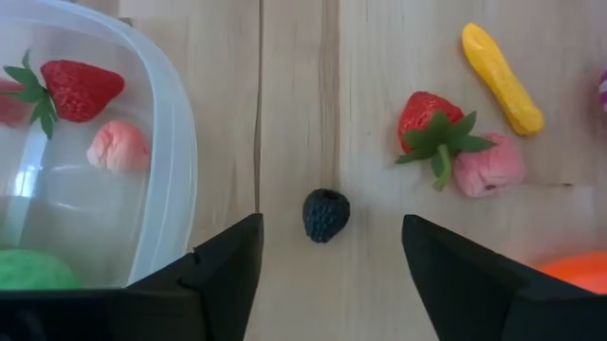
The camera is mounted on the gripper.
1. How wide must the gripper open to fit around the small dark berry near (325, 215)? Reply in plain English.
Around 0.9 inches across.
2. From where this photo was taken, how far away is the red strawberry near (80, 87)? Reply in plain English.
Around 5.8 inches.
